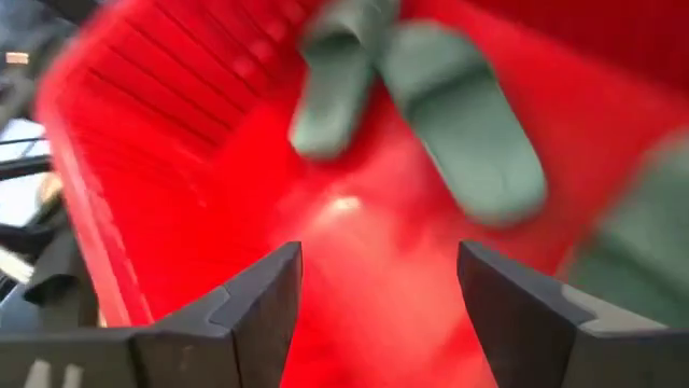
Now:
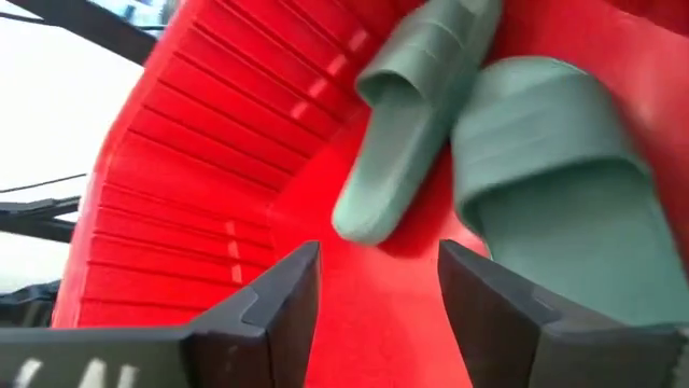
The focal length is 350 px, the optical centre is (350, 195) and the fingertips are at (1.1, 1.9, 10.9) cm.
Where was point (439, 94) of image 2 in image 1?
[370, 45]
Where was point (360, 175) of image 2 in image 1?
[309, 110]
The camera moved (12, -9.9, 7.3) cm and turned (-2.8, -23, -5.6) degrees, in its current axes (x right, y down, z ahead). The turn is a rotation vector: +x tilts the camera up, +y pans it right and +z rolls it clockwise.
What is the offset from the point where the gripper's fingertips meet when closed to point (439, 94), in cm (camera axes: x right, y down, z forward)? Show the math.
Match in image 1: (370, 45)
Lens distortion: small
Corrected for the turn = (370, 45) rotated by (2.8, 23, 5.6) degrees = (544, 14)
Disparity in x = 544 − 439 = 105 px
Pixels from centre = 544 − 350 = 194 px
Depth = (focal length × move right − pixels from centre × move ahead) ÷ disparity = (350 × 12 − 194 × 7.3) ÷ 105 = (4200 − 1416.2) ÷ 105 = 2783.8 ÷ 105 = 26.5 cm
Right of the camera = (x − centre x) × depth ÷ focal length = (439 − 350) × 26.5 ÷ 350 = 6.7 cm
Down from the camera = (y − centre y) × depth ÷ focal length = (94 − 195) × 26.5 ÷ 350 = -7.6 cm
From the fingertips = (right, down, depth) − fingertips = (6.7, -7.6, 26.5) − (1.1, 1.9, 10.9) = (5.6, -9.5, 15.6) cm
Would closing now pinch that exact spot? no
